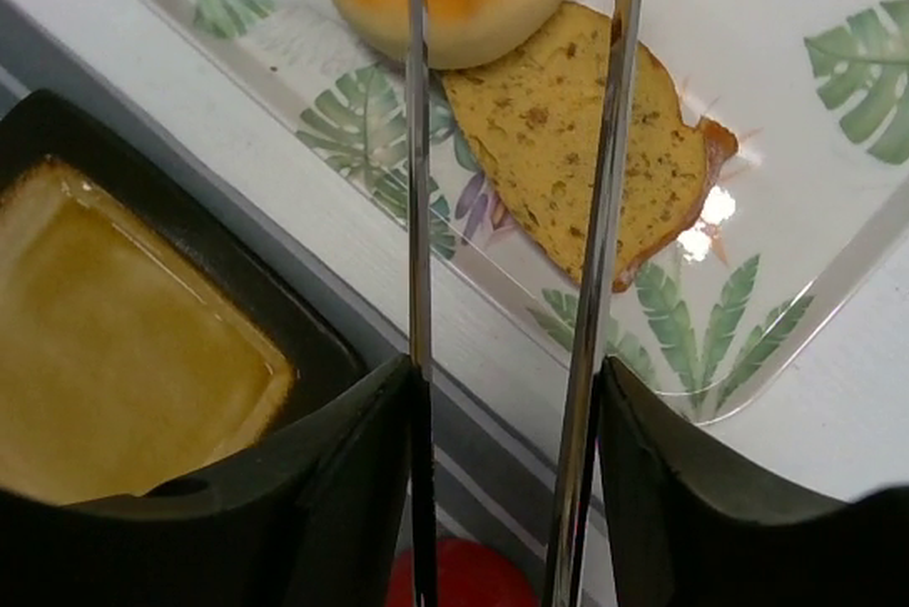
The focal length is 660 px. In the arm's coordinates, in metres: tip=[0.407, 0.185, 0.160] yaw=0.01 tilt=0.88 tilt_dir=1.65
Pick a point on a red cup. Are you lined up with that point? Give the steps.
Red cup: at (488, 604)
Where the gripper would land, going straight down: (546, 332)
Offset right in the image ~ -0.018 m
Offset up in the image ~ -0.103 m
Image right, in the arm's axes = (cos(yaw), sin(yaw)) = (cos(0.01), sin(0.01)) = (1.000, 0.010)
Image up, in the arm's axes = (-sin(yaw), cos(yaw)) = (-0.010, 1.000)
Move = offset right * image right + offset up * image up = -0.018 * (1.000, 0.010) + (-0.103) * (-0.010, 1.000) = (-0.017, -0.103) m
Goal = tip + move = (0.407, 0.185) + (-0.017, -0.103) = (0.390, 0.082) m
Distance to move = sqrt((-0.017)**2 + (-0.103)**2) = 0.104 m
Lined up (within 0.02 m)? 0.104 >= 0.02, so no
